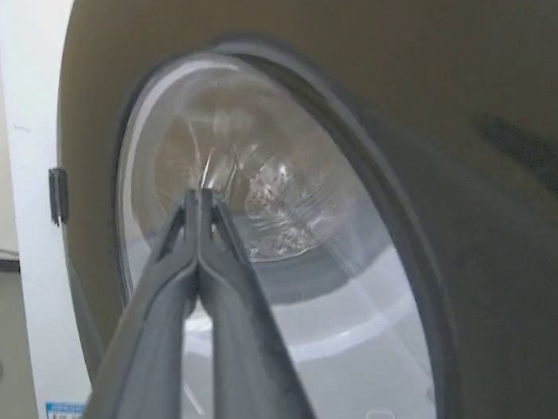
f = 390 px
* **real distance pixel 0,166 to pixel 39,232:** 626 mm
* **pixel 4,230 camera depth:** 936 mm
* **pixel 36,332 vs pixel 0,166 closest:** pixel 36,332
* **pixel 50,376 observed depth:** 509 mm
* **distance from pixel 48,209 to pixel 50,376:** 259 mm
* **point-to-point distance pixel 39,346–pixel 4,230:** 622 mm
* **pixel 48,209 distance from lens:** 411 mm
